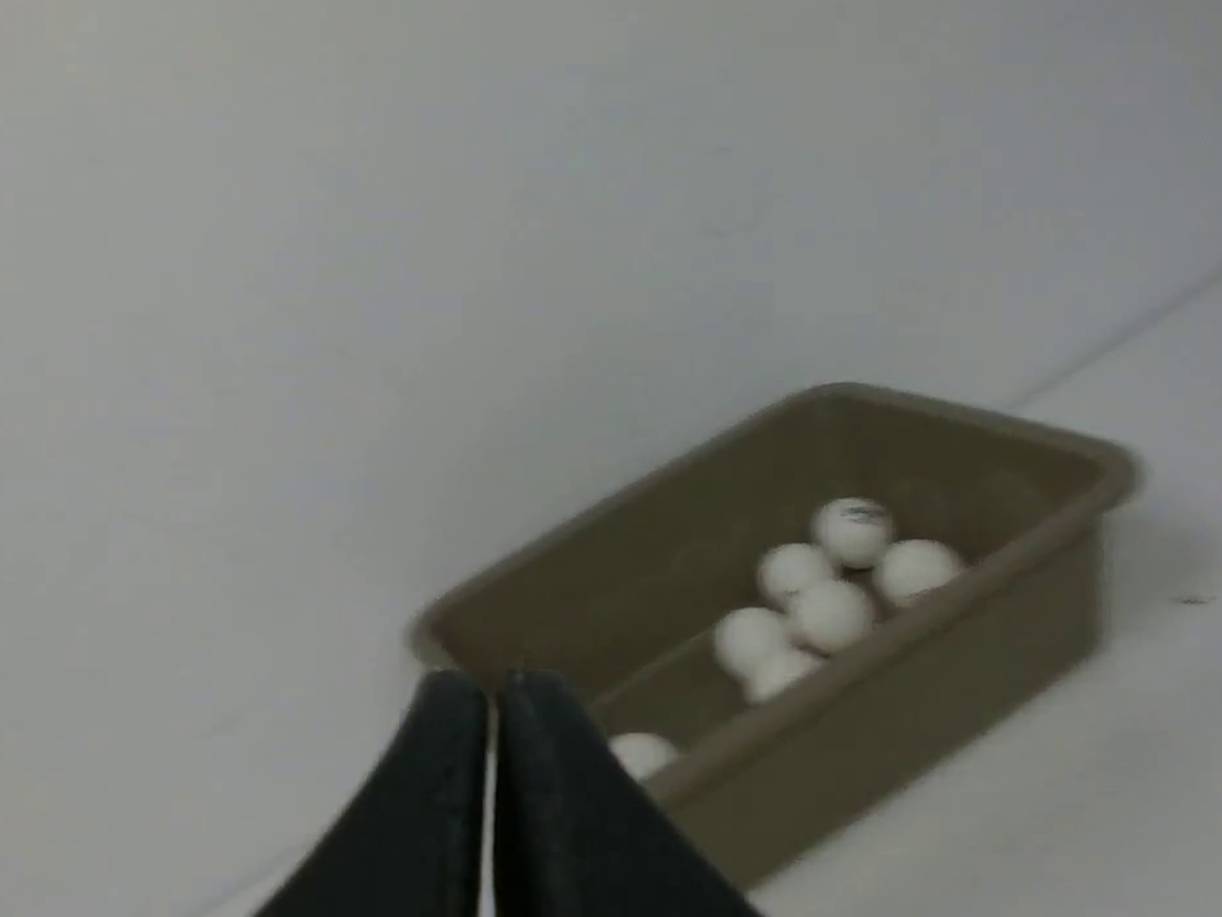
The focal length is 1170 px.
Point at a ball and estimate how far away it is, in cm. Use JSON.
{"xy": [852, 528], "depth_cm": 62.4}
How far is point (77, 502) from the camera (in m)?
0.576
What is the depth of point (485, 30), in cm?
59.9
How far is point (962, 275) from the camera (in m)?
0.753
